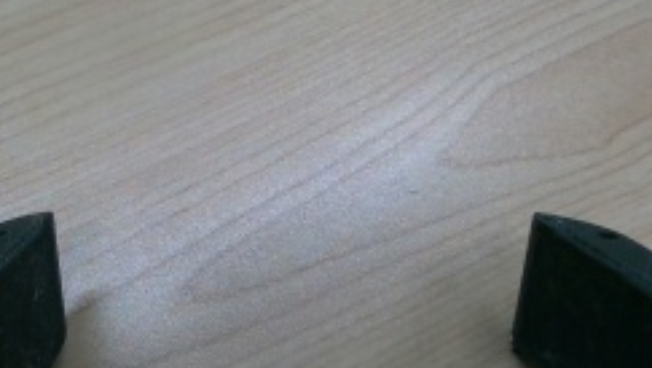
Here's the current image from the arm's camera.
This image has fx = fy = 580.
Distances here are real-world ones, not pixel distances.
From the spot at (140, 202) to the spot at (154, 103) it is 2.5 cm.
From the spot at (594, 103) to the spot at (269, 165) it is 7.4 cm.
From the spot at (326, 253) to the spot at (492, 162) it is 4.1 cm.
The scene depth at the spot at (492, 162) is 12.7 cm.
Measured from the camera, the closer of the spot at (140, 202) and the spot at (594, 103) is the spot at (140, 202).
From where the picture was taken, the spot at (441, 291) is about 11.1 cm away.
